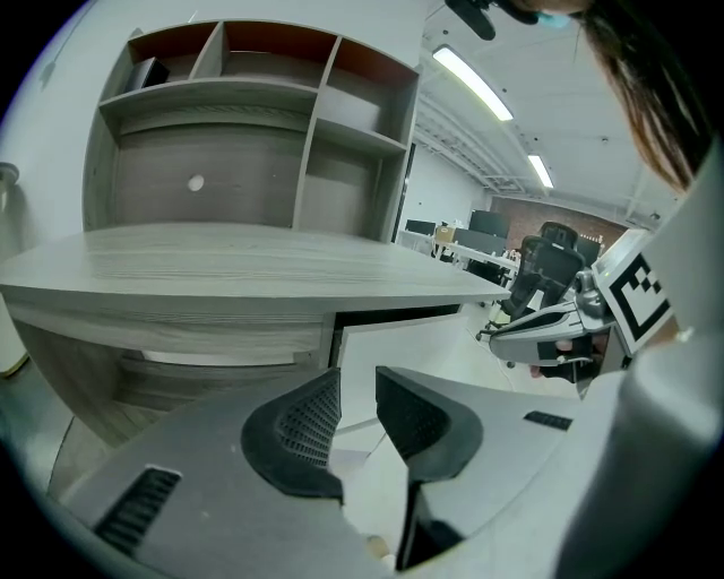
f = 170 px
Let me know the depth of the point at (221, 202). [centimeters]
36.2 centimeters

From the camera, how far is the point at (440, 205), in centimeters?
359.2 centimeters

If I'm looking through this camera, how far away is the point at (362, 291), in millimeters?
119 millimeters

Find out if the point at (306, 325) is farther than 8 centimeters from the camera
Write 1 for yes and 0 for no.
1

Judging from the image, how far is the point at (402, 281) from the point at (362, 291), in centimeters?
5.8 centimeters

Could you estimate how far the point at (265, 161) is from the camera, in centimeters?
36.3 centimeters

